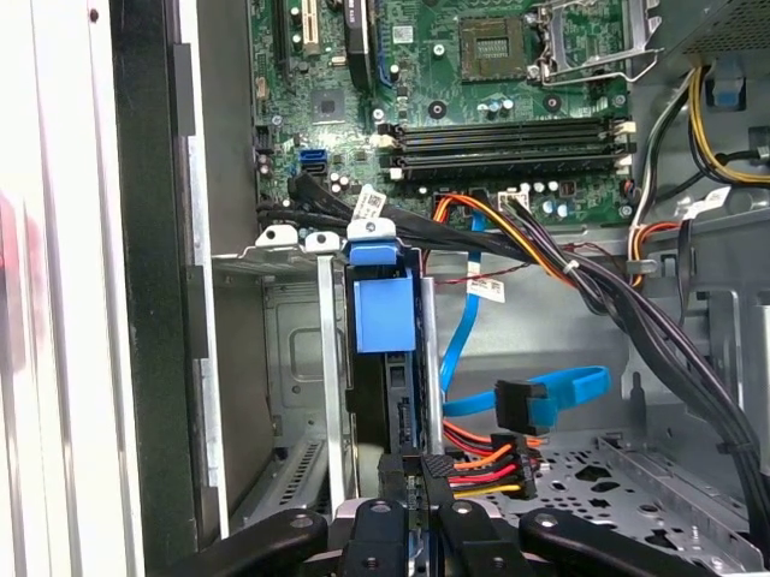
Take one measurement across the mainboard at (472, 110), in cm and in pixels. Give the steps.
Actual span ≈ 24.5 cm
Endpoints: (254, 108), (628, 113)
Span in the image = √((628 - 254)² + (113 - 108)²) = 374 px
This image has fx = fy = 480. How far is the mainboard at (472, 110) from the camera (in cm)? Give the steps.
Distance from the camera = focal length × actual span / span in the image = 480 × 24.5 / 374 = 31.4 cm
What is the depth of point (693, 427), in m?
0.265
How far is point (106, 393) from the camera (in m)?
0.335
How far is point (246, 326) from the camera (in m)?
0.278
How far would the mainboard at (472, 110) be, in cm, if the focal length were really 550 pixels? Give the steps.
Distance from the camera = focal length × actual span / span in the image = 550 × 24.5 / 374 = 36.0 cm
